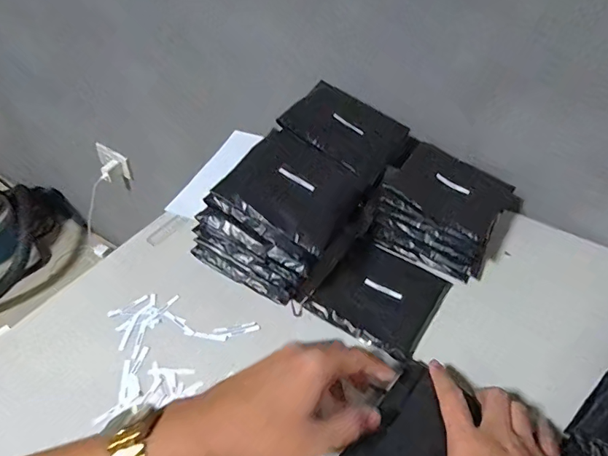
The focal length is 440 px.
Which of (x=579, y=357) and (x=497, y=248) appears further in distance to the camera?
(x=497, y=248)

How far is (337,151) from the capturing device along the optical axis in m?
0.539

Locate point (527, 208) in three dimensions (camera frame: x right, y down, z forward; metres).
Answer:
(0.311, -0.027, 0.615)

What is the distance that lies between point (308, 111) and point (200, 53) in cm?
86.8

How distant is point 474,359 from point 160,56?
119.0cm

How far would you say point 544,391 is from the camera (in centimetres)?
44.5

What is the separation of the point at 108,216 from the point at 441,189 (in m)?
1.001

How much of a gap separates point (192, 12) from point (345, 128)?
799 mm

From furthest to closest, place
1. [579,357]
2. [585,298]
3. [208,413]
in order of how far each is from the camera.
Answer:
[585,298], [579,357], [208,413]

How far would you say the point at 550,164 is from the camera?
1.975 feet

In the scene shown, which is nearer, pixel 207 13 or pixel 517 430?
pixel 517 430

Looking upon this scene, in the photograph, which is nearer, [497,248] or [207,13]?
[497,248]

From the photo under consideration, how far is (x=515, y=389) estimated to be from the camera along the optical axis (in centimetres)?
44.6

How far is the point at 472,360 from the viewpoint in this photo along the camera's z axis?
1.538ft

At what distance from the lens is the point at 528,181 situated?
2.011 feet

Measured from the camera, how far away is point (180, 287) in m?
0.503

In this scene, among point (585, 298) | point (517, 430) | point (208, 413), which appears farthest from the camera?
point (585, 298)

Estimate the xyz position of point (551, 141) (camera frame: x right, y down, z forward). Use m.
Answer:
(0.335, -0.117, 0.598)

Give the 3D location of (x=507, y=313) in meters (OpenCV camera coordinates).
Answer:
(0.237, 0.099, 0.513)

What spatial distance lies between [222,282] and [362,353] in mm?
207

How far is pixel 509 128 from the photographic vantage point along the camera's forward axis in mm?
610

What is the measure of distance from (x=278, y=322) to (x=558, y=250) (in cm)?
38.4

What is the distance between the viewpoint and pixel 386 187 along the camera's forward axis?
0.537 meters
